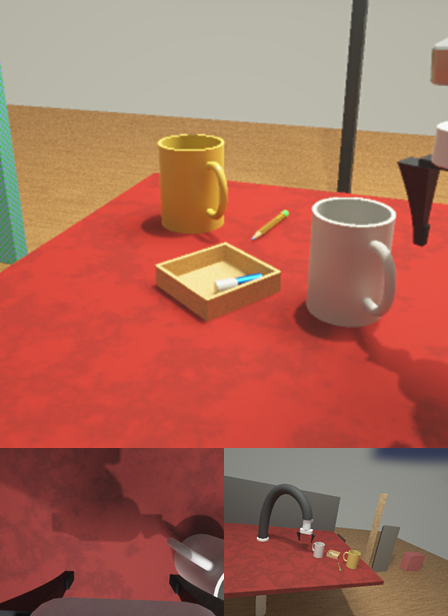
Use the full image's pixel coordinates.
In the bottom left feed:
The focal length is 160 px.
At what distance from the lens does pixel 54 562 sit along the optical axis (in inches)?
9.81

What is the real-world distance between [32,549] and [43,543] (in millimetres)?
21

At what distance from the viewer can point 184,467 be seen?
221mm

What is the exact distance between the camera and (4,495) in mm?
235

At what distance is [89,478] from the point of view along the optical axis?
0.746ft

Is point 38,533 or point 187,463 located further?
point 38,533

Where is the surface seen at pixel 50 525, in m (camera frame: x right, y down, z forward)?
(-0.090, -0.009, 0.240)

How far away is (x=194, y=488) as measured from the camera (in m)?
0.225

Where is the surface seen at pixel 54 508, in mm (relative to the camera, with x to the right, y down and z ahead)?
(-83, -35, 236)

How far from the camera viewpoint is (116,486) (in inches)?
8.97

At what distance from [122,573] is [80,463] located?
17.0 cm

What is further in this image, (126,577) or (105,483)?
(126,577)

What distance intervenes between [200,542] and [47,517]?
0.210m

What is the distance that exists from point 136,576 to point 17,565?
0.599 feet

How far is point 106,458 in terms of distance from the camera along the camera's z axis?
22.2 cm

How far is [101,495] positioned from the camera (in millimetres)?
231

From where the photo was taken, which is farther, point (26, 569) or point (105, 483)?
point (26, 569)
